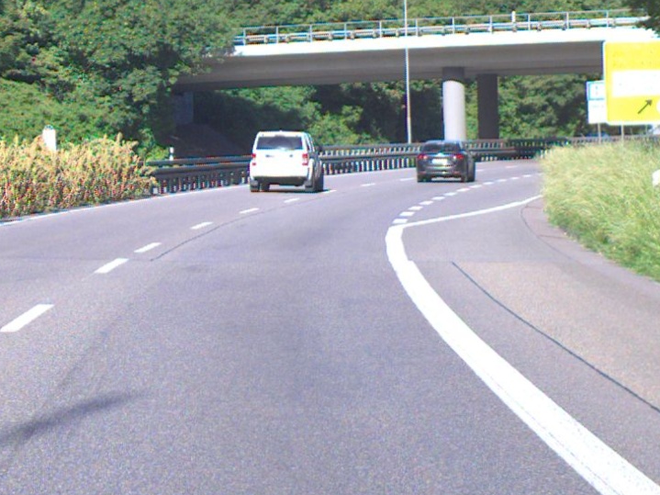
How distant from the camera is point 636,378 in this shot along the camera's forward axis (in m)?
20.3

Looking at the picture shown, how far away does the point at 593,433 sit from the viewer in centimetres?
1671

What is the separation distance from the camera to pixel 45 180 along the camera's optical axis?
6221 centimetres

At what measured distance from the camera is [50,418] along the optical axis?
57.3 ft

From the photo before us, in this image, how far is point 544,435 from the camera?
16626 millimetres

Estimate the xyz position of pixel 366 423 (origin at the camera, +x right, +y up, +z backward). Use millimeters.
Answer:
(200, -957, -17220)

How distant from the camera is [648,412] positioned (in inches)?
705

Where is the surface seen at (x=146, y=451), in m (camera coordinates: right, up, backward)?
(-0.91, -1.01, -15.64)

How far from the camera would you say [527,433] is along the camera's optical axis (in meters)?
16.8

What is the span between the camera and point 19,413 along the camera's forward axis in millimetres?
17545

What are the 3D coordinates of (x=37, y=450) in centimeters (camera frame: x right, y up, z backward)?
(-146, -101, -1565)

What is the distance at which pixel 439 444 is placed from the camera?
628 inches
